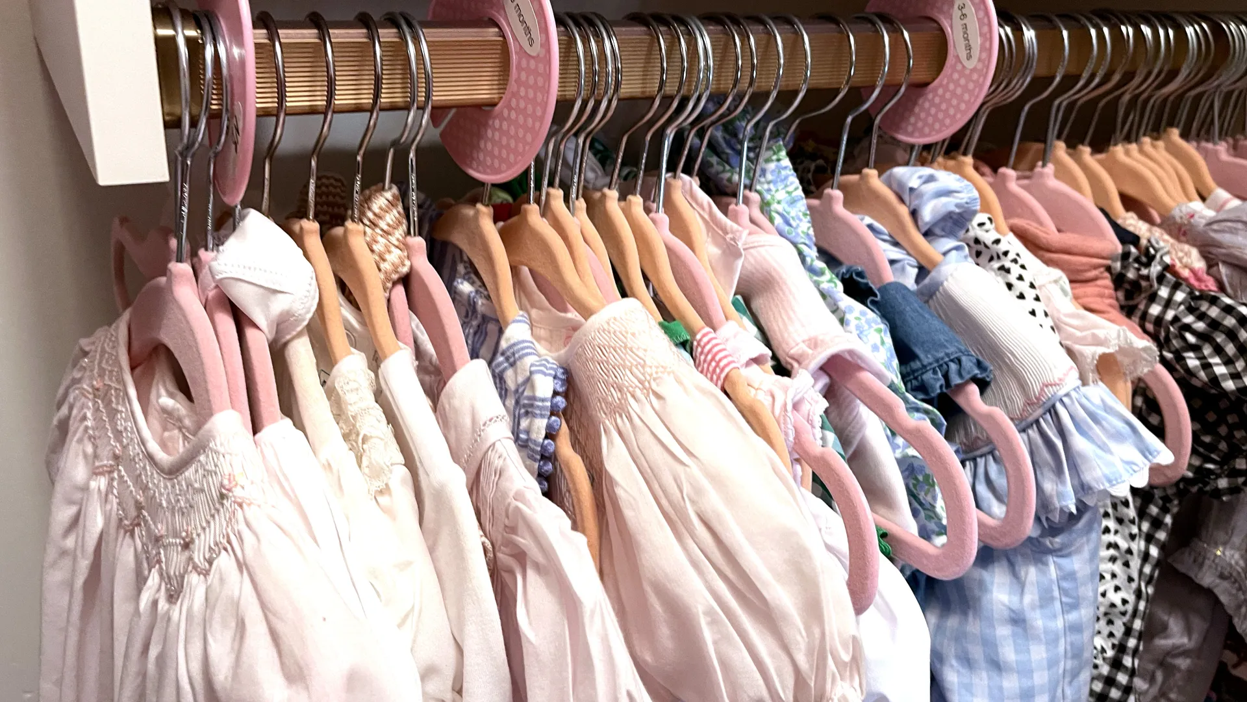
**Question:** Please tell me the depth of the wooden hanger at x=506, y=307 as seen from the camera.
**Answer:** approximately 75.4 centimeters

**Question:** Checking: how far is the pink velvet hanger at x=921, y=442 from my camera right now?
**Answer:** approximately 75.1 centimeters

